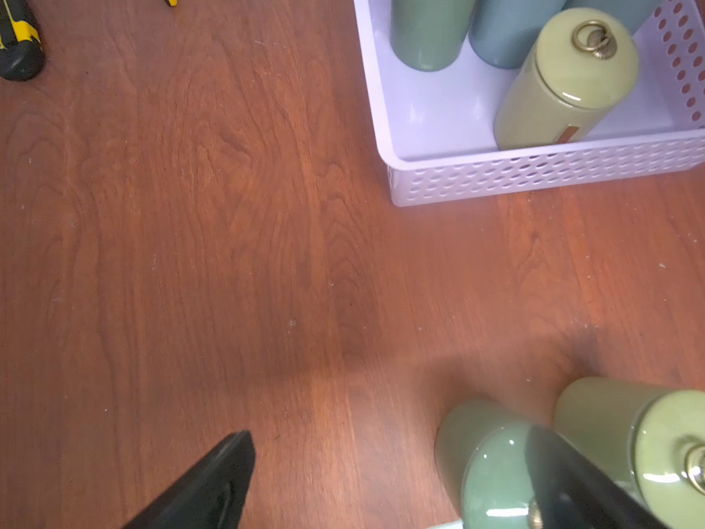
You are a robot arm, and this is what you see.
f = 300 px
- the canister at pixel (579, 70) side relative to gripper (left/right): Right
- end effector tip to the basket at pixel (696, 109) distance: 41.5cm
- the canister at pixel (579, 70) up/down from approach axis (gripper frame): 11.2cm up
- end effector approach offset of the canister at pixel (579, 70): 18.6cm
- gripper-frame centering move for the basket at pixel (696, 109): 30.3cm right, 8.9cm up
